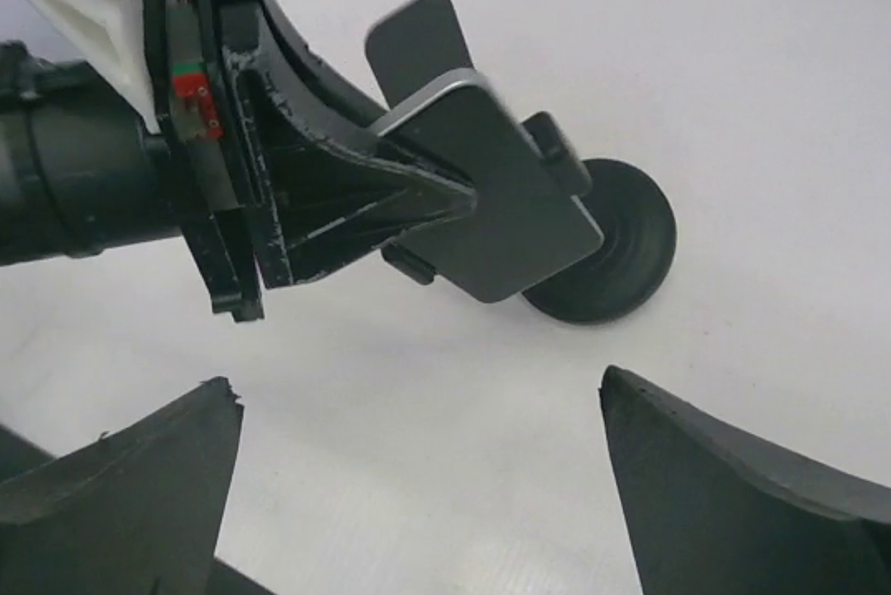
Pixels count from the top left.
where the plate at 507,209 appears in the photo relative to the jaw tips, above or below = above
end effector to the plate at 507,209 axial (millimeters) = 123
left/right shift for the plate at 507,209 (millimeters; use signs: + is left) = -35
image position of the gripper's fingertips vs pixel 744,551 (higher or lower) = higher
